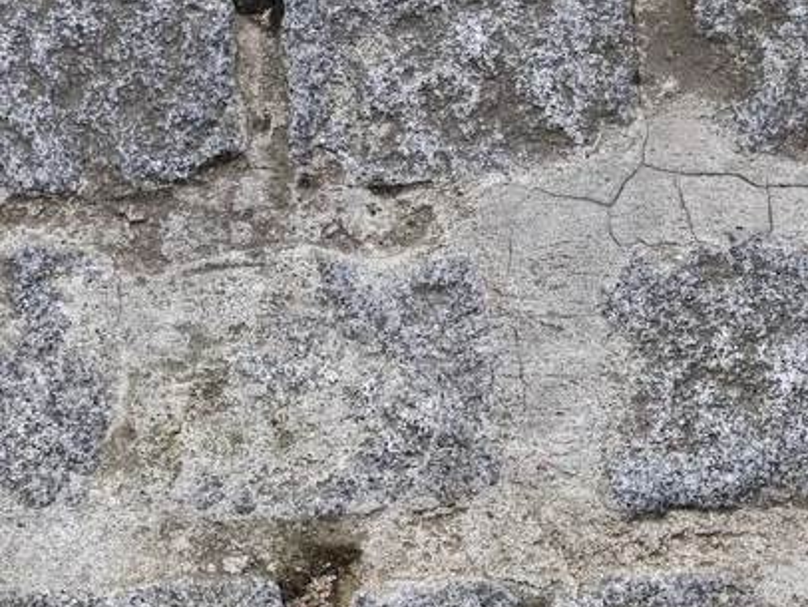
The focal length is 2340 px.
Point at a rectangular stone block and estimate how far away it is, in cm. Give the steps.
Pixel: (309, 385)
Opposite edges: (130, 397), (492, 377)
Span in pixels = √((492 - 130)² + (397 - 377)²) = 363 px
Actual span ≈ 14.0 cm
Distance = focal length × actual span / span in pixels = 2340 × 14.0 / 363 = 90.2 cm
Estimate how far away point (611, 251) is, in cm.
90.7
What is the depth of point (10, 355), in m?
0.907
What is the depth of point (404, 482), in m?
0.899
